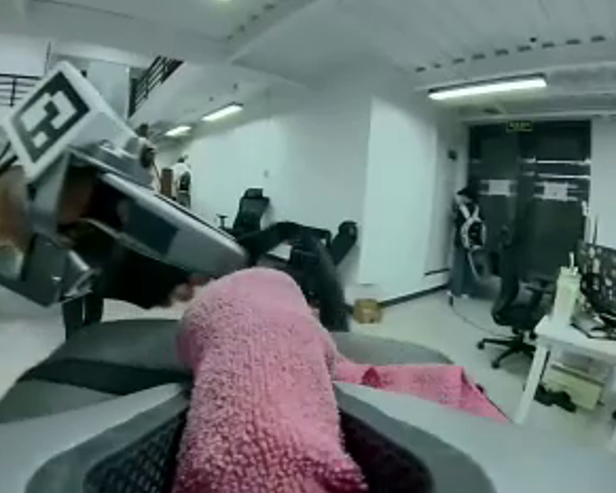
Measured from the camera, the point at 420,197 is four hundred fifteen centimetres away.
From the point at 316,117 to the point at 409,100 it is one hundred twenty centimetres.
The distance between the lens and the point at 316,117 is three hundred ninety-three centimetres.
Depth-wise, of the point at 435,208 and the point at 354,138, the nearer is the point at 354,138.
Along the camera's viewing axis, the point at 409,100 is three hundred seventy-seven centimetres out.
